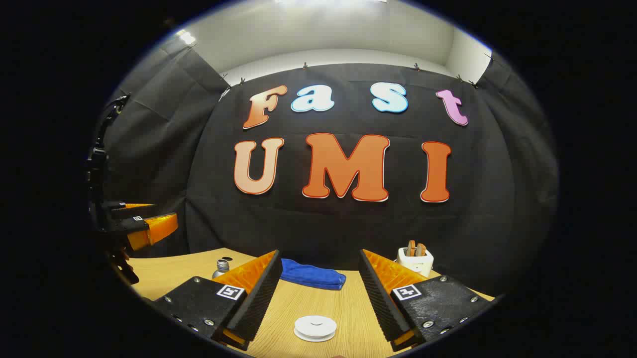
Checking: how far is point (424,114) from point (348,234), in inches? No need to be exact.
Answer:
About 30 in.
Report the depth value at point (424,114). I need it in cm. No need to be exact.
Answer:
About 60 cm.
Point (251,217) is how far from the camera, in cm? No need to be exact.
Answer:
About 76 cm.
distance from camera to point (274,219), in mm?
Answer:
About 736 mm.
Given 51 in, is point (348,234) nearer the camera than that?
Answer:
Yes.
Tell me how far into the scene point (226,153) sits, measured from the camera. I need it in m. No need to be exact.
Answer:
About 0.84 m.
